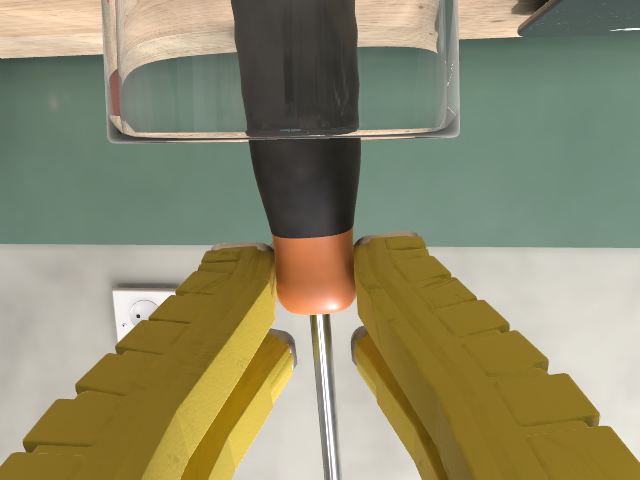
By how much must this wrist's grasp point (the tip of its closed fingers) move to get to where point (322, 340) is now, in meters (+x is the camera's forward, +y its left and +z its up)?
(-0.001, -0.001, -0.010)

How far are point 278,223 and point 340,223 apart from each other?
0.053ft

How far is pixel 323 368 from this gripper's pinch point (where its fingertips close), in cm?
1.9

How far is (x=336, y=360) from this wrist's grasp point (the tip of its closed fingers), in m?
0.41

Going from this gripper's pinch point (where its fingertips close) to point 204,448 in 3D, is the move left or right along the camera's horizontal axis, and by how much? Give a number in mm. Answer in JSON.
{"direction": "left", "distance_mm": 27}

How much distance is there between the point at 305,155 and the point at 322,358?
0.212 ft

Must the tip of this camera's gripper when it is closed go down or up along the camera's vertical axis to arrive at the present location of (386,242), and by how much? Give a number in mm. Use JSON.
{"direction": "up", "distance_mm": 20}

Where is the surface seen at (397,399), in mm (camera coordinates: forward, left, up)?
(122, -20, -40)

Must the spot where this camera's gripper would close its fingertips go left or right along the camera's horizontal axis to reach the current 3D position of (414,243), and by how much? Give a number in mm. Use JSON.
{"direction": "right", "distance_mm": 25}

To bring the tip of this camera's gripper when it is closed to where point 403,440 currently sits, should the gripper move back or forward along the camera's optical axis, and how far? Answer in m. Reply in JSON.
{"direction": "back", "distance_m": 0.023}

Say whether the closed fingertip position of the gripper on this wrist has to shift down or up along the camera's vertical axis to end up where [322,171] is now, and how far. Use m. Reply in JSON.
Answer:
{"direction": "up", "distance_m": 0.037}

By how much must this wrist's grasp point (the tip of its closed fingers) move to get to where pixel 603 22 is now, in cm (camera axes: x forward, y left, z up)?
(17.1, -18.7, 16.4)

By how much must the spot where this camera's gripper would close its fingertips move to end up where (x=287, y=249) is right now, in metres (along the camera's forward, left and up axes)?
(-0.018, 0.009, 0.018)

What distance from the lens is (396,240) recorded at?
131 millimetres

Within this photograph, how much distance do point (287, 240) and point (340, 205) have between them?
1.7cm

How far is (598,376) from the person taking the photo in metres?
0.51

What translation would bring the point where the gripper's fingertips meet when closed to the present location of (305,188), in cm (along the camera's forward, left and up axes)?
(-2.7, 0.4, 3.3)

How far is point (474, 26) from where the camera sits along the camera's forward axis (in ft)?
1.30

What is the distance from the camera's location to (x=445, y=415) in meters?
0.08

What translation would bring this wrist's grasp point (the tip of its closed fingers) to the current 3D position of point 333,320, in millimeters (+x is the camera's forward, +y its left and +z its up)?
(386, -15, -68)
